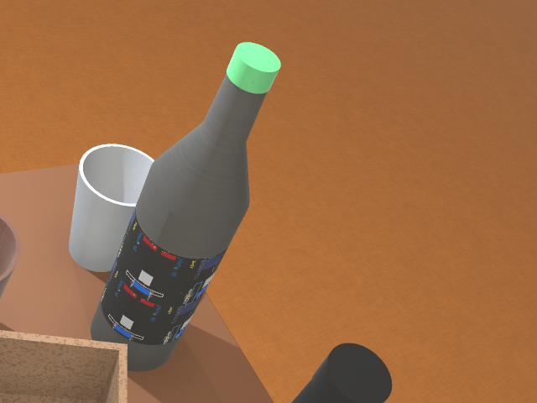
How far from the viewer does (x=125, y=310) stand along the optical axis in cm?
57.4

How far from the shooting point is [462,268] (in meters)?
1.97

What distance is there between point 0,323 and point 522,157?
2241mm

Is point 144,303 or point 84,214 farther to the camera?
point 84,214

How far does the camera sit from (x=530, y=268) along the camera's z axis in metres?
2.09

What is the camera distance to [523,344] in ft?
6.05

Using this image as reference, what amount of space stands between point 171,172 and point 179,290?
0.10m

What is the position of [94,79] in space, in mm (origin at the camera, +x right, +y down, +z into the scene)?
(-458, -321, 1936)

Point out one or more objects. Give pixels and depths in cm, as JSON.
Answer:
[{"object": "bottle", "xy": [185, 220], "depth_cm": 50.2}]

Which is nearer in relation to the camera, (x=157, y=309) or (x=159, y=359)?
(x=157, y=309)

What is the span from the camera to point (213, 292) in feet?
5.17

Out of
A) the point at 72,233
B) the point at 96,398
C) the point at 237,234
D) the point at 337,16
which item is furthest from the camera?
the point at 337,16

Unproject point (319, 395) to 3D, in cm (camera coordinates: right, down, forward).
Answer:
(2.1, 8.1, 30.7)

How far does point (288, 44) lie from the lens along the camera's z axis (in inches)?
97.20

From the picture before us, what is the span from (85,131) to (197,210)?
1351mm

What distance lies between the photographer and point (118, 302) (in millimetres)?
576

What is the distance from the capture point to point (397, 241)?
1.94 meters

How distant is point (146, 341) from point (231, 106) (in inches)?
8.89
